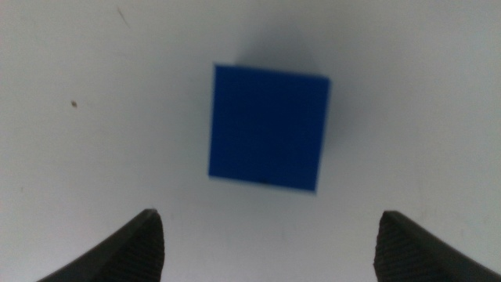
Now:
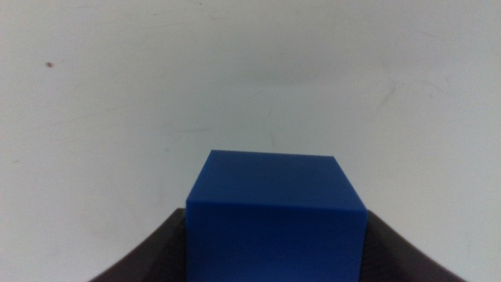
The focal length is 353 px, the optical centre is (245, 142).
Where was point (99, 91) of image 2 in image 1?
[121, 138]
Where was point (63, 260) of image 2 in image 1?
out of view
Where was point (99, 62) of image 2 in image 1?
[127, 109]
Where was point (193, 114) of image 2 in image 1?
[211, 184]
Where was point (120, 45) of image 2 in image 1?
[151, 97]
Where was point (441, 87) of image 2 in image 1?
[489, 224]
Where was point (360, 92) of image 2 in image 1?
[396, 207]
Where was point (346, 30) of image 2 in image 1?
[398, 139]
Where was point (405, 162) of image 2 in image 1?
out of view
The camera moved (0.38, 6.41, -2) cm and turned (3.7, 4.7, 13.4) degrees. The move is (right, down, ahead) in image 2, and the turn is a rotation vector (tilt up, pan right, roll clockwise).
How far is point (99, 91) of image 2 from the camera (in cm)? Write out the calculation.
Same point in image 1: (121, 138)
Lens distortion: small
With the camera's turn undone = (121, 138) rotated by (-3.7, -4.7, -13.4) degrees = (92, 194)
Parallax in y = 194 − 91 = 103 px
Pixels from centre = 194 − 142 = 52 px
Depth = (focal length × move down − pixels from centre × move ahead) ÷ parallax = (353 × 6.41 − 52 × (-2)) ÷ 103 = (2262.73 − (-104)) ÷ 103 = 2366.73 ÷ 103 = 23.0 cm
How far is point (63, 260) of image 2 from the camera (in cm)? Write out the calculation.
Same point in image 1: out of view, so can't triangulate
Depth by eye ≈ 24.6 cm
